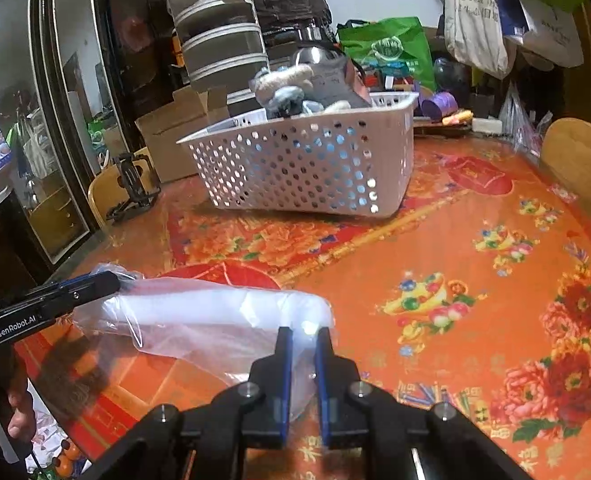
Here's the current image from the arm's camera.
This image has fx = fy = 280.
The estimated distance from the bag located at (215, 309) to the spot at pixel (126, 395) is 0.121 m.
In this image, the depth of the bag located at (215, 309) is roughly 0.159 m.
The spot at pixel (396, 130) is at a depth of 0.224 m.
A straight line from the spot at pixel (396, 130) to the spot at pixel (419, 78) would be 1.006 m long.
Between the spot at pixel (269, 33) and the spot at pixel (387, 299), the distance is 1.195 m.
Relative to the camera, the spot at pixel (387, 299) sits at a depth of 0.199 m.
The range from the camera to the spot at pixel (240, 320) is 0.153 m.
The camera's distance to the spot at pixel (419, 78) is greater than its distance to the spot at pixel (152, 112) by 0.361 m.
